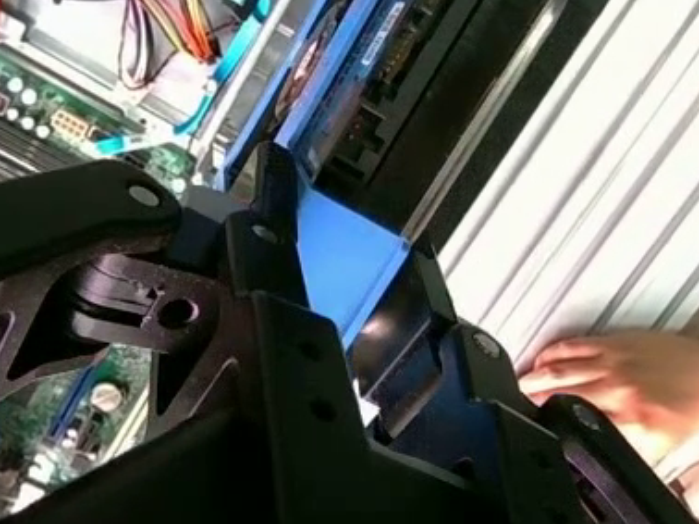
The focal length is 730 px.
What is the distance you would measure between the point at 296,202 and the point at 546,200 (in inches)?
15.40

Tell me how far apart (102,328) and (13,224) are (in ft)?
0.088

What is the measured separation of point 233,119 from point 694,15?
31.1 cm

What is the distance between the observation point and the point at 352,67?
0.149 m

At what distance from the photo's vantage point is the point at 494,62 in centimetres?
14.6

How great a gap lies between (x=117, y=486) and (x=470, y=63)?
0.352 feet

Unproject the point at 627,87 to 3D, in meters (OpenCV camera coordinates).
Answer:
(0.177, -0.111, 0.485)

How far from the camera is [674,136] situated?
50.1cm

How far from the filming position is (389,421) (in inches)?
5.13

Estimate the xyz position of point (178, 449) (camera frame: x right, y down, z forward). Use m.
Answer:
(-0.018, 0.020, 0.077)

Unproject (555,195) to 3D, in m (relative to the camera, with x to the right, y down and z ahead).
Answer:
(0.136, -0.044, 0.499)

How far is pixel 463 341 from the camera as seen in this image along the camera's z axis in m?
0.125

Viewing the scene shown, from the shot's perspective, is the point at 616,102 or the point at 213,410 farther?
the point at 616,102

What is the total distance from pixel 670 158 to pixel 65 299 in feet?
1.576

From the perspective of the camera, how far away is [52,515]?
0.063m

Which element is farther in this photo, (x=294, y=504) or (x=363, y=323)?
(x=363, y=323)

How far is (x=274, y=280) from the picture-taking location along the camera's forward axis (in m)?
0.108

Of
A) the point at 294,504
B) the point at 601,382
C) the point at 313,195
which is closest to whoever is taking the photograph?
the point at 294,504

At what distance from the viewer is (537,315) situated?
1.723 feet

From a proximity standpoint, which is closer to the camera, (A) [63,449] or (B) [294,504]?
(B) [294,504]

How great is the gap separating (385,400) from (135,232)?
0.185ft

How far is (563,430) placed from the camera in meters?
0.122

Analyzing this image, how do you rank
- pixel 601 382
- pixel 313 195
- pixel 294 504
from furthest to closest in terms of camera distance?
pixel 601 382 → pixel 313 195 → pixel 294 504
